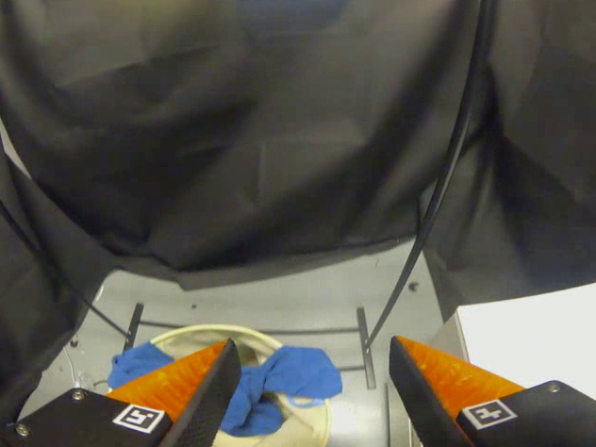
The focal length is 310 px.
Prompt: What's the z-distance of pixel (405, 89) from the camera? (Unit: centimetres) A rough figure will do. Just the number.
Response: 75

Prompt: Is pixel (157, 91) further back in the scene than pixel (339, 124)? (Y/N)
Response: N

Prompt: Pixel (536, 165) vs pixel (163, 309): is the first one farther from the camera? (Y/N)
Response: N

